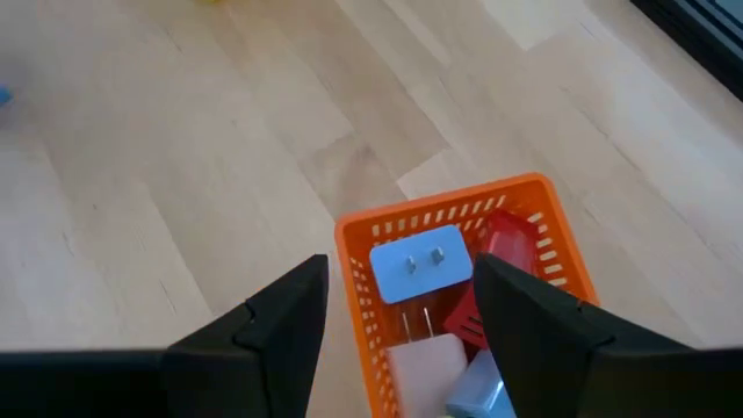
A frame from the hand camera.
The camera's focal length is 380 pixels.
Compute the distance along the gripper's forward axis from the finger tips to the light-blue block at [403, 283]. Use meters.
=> 0.057 m.
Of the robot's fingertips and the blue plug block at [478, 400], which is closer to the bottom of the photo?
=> The blue plug block at [478, 400] is nearer the bottom of the photo than the robot's fingertips.
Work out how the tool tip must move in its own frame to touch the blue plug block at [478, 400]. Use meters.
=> 0.036 m right, 0.077 m down and 0.025 m forward.
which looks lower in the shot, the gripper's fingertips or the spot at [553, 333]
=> In the shot, the spot at [553, 333] appears lower than the gripper's fingertips.
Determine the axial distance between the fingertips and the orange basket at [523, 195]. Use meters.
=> The orange basket: 0.091 m.
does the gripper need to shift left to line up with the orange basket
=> no
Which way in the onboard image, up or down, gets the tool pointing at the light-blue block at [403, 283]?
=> Nudge it down.
